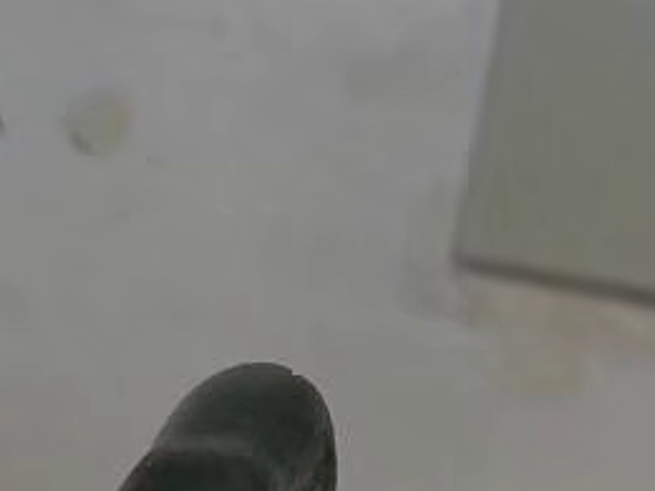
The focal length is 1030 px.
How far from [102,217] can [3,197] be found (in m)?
0.04

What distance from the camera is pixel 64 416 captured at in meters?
0.46

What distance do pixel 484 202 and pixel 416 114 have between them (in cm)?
4.3

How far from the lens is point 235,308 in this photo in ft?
1.42

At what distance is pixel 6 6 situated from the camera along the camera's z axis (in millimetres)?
416

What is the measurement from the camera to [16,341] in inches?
17.79

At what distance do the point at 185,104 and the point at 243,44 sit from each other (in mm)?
33

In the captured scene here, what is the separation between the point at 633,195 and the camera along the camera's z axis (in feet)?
1.29

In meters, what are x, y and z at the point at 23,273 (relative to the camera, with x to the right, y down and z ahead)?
(-0.123, 0.012, 0.444)

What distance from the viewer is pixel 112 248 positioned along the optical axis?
0.43 meters

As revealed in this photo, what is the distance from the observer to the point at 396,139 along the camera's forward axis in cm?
40.5

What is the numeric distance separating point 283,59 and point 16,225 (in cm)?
13.1

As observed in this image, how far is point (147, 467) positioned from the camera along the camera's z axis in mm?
76

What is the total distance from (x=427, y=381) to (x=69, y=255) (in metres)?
0.16

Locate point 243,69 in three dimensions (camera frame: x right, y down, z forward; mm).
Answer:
(-31, -67, 408)

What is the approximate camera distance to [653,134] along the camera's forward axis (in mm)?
386

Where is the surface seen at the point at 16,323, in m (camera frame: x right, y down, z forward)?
(-0.129, 0.034, 0.450)

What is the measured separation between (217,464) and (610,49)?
1.111 feet
